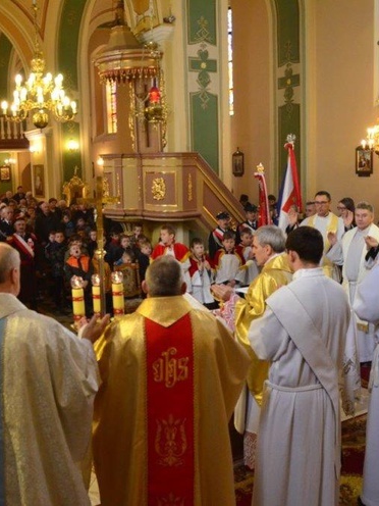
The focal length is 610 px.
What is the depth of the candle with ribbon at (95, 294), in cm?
393.6
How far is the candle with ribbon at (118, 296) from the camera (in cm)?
385.4
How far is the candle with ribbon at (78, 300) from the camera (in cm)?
365.2
